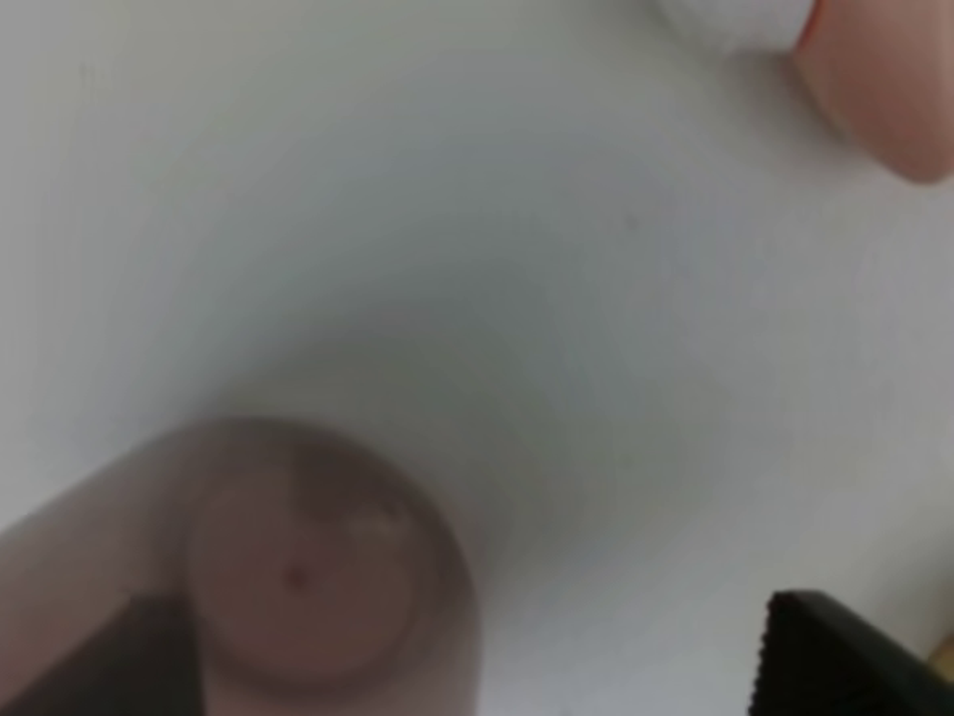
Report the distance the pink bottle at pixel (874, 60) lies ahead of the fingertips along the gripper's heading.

around 2.1 centimetres

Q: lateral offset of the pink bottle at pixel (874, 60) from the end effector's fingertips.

right: 4.8 centimetres

